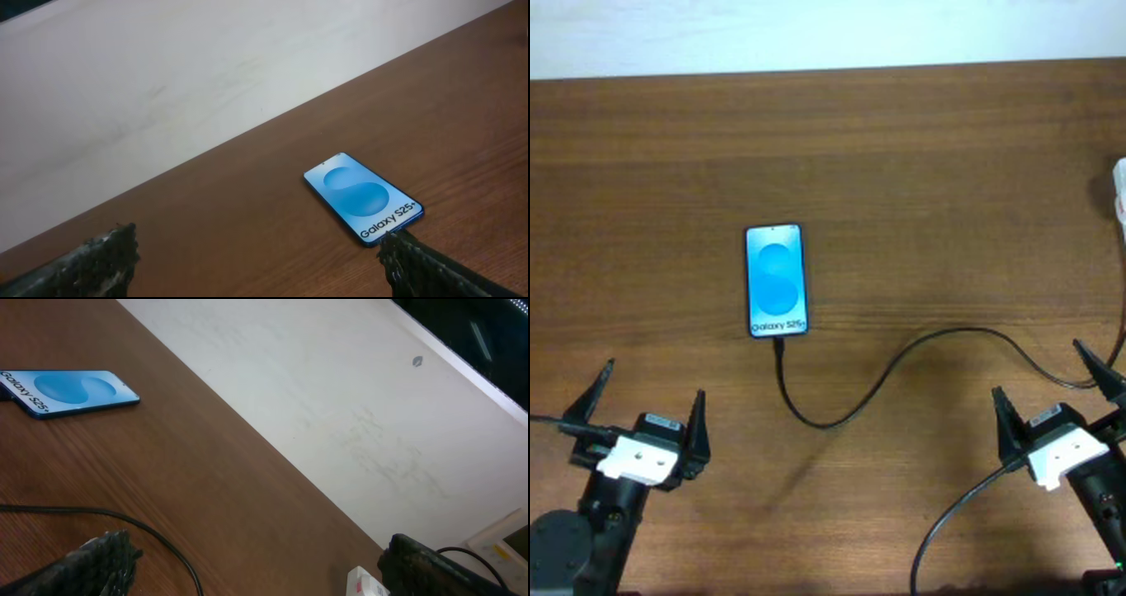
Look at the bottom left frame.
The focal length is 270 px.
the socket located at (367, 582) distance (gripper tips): 34.0 cm
